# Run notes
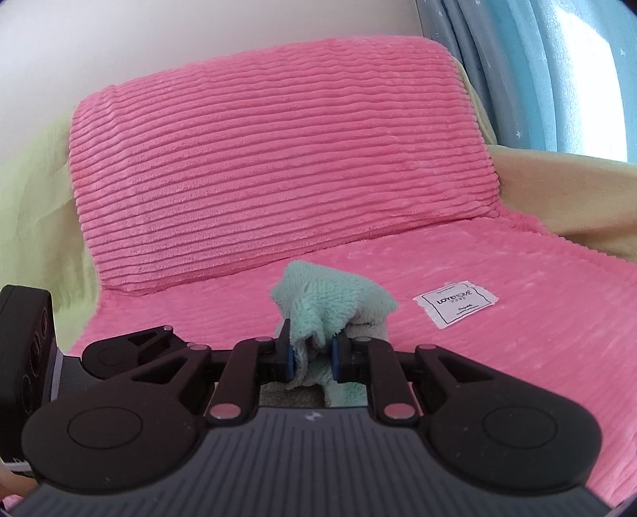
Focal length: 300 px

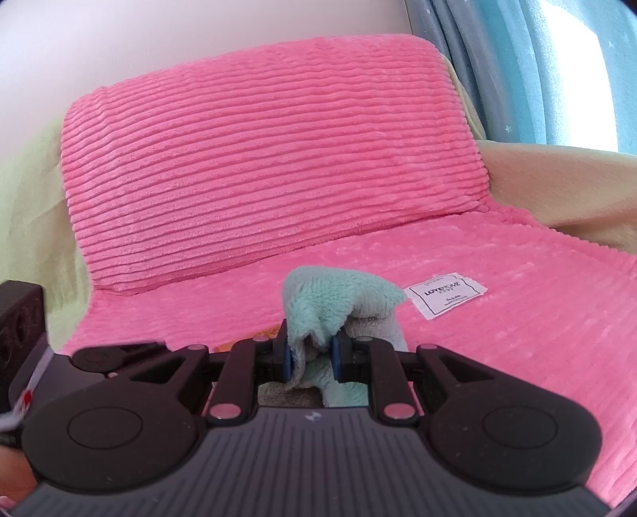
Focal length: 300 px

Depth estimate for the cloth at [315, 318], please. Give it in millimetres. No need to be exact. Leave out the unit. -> 115
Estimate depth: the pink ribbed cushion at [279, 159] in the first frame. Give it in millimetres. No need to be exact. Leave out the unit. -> 499
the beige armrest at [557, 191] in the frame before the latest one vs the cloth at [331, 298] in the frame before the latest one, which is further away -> beige armrest
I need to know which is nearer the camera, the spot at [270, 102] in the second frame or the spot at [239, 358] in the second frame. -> spot at [239, 358] in the second frame
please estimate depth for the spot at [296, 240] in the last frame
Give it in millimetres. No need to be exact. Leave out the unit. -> 513
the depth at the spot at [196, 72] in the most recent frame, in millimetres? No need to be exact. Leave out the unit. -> 445
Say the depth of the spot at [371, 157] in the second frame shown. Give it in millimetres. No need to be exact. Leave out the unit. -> 510
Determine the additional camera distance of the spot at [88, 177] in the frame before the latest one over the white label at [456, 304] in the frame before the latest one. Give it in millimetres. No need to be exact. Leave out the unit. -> 128
